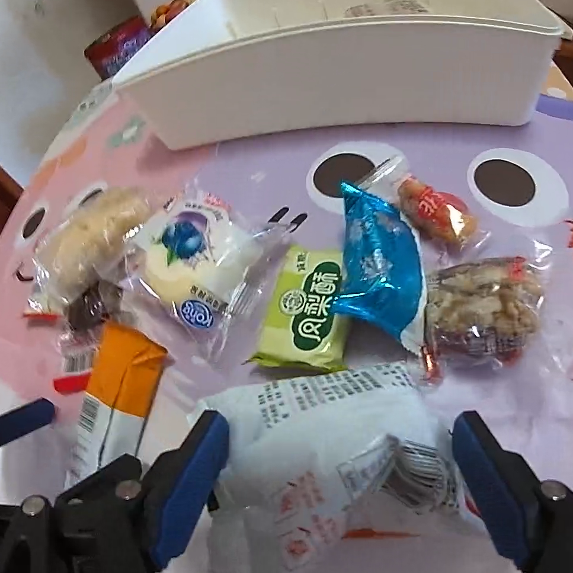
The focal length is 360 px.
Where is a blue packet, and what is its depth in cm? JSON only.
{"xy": [383, 289], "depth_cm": 14.2}
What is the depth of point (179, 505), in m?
0.071
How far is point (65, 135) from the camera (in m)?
0.370
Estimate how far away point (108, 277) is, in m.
0.197
